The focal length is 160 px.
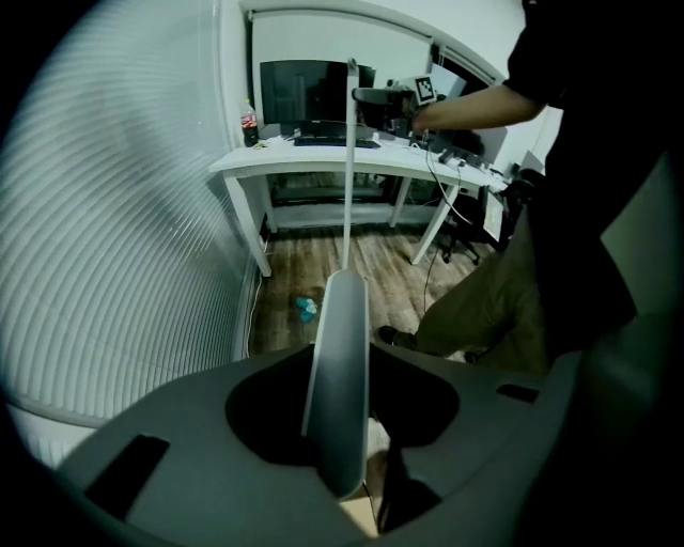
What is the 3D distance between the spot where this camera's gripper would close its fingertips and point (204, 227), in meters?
0.73

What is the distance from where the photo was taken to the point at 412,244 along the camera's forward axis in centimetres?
135.0

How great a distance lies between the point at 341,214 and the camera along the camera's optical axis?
1417mm

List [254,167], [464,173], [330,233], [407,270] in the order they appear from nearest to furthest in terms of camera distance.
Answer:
1. [254,167]
2. [464,173]
3. [407,270]
4. [330,233]

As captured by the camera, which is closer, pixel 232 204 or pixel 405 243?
pixel 232 204

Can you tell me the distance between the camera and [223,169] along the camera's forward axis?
1.572 feet

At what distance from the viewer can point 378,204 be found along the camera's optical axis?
1.51 m

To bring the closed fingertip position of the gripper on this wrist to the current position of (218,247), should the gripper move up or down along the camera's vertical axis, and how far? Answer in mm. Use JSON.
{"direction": "up", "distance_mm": 160}

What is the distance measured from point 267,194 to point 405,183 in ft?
3.45

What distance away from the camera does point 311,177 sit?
1866 millimetres

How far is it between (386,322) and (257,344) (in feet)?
2.42

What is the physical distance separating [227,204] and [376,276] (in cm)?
101.0

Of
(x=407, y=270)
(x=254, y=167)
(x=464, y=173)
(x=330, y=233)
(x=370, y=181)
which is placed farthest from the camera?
(x=370, y=181)

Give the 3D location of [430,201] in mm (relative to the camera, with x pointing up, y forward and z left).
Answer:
(834, 1701, -1106)

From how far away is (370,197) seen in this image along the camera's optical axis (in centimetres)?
167.6

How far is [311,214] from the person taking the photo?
138.9 cm

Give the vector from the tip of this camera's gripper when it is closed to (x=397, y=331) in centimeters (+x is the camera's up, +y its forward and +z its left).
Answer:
(-27.9, 69.7, -30.7)

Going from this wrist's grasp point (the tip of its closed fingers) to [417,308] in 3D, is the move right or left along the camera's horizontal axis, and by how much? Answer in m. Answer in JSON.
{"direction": "right", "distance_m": 0.501}

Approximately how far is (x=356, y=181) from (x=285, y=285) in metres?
1.65

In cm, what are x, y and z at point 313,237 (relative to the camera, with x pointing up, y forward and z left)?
(26.9, 130.0, 20.5)

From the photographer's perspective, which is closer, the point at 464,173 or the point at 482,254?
the point at 464,173

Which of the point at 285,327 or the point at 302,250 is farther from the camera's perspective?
the point at 302,250

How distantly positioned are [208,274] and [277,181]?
1.63 meters

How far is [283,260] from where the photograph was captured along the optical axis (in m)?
1.13

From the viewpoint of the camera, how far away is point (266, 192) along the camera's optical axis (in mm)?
1012

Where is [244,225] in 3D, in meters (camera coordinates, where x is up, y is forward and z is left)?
(0.223, 0.727, 0.474)

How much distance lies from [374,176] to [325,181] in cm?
73.4
